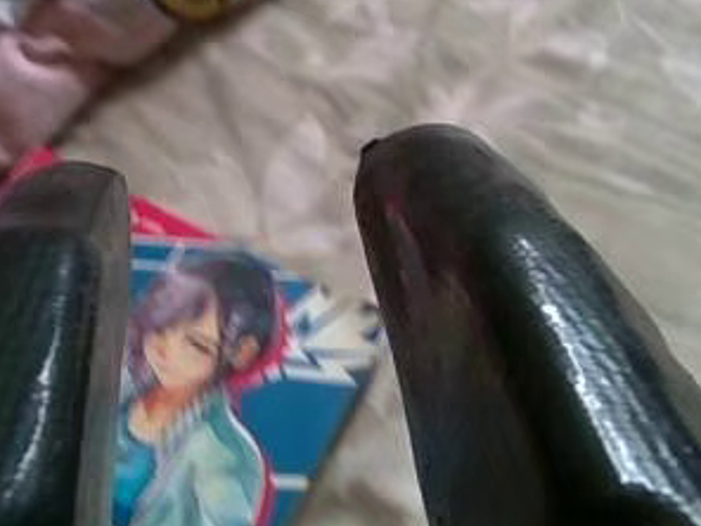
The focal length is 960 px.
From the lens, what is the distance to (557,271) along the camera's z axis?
0.069 meters

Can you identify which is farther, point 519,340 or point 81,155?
point 81,155

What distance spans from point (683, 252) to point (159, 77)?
8.38 inches

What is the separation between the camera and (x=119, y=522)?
0.285 meters

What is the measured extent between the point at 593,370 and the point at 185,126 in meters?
0.323

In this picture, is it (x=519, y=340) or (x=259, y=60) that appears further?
(x=259, y=60)

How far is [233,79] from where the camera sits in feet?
1.257

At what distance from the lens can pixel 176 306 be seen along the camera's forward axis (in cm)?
32.4

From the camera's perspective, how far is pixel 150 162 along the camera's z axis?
0.361 m

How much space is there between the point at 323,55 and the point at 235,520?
0.639 feet

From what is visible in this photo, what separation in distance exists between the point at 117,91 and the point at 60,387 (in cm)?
33.1

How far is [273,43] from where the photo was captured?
0.393 m

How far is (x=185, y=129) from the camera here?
0.370 m

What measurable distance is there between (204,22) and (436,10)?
102mm

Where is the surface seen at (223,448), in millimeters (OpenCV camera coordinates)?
(-40, 57, 299)

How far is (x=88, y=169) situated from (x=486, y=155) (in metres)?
0.038

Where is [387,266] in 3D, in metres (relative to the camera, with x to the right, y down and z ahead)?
(0.003, 0.000, 0.096)

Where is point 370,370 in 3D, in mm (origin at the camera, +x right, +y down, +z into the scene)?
(5, 35, 320)

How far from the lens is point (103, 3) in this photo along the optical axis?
35.3 cm

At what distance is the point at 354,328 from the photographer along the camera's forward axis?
32.6 cm

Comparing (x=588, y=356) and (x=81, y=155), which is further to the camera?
(x=81, y=155)
